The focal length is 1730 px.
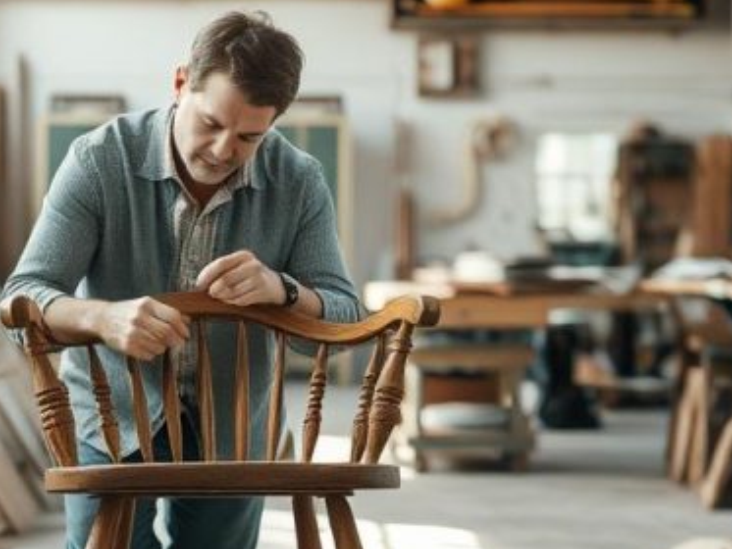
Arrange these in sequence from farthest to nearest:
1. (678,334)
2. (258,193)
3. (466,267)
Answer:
1. (678,334)
2. (466,267)
3. (258,193)

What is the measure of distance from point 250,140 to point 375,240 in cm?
1165

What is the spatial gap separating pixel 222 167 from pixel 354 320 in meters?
0.37

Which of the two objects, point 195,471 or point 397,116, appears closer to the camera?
point 195,471

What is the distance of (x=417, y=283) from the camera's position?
10.4m

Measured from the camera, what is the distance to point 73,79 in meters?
14.5

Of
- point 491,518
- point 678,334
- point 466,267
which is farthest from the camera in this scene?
point 678,334

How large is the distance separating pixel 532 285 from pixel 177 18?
6.39 metres

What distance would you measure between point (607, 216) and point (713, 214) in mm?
998

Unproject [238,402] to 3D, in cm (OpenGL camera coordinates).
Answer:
(-23, -23, -309)

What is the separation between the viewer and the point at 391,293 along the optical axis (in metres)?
9.11

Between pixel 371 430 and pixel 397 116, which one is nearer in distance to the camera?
pixel 371 430

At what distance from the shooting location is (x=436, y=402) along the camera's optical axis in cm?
975

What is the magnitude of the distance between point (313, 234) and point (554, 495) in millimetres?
5179

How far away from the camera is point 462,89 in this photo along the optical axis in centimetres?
1469

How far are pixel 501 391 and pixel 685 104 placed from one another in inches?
236

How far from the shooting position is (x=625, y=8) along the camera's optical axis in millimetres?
14521

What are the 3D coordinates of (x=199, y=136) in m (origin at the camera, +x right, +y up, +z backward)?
(-0.30, 0.25, -3.09)

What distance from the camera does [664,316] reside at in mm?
14328

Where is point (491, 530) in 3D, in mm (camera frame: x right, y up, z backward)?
(507, -1040, -7116)

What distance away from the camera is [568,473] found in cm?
916

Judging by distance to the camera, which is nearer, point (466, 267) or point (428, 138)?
point (466, 267)

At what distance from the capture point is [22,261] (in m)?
3.15
